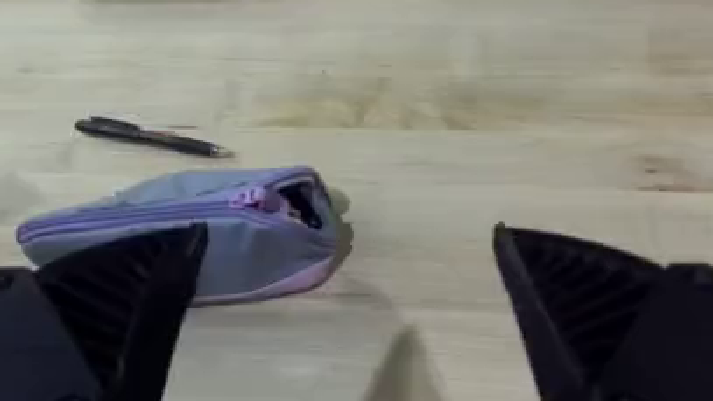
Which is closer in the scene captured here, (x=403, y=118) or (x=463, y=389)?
(x=463, y=389)

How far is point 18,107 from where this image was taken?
22.22 inches

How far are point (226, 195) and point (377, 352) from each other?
0.15 metres

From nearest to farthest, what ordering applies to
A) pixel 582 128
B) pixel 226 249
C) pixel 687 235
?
pixel 226 249 → pixel 687 235 → pixel 582 128

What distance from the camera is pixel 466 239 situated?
0.46 m

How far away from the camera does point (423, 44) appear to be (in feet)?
1.69

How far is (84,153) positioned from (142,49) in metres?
0.10

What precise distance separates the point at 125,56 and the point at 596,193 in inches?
16.08

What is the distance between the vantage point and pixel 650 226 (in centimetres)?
44.1

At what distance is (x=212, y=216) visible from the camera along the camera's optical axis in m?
0.39

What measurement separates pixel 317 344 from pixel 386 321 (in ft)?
0.17

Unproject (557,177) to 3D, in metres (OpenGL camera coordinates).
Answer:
(0.144, 0.017, -0.462)

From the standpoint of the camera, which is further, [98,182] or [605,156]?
[98,182]

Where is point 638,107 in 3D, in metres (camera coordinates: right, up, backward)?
(0.205, 0.068, -0.469)

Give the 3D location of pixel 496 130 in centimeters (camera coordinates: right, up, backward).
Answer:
(10.5, 5.3, -48.2)

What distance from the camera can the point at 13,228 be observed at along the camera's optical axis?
1.720 ft

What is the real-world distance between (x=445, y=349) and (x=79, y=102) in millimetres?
375

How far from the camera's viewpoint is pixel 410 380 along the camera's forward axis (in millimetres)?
434

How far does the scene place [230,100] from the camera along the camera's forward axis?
1.737 ft

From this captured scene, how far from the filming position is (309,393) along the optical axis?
17.43 inches

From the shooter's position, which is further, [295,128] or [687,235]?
[295,128]

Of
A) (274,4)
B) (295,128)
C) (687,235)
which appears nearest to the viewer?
(687,235)

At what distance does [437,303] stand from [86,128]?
32.4cm
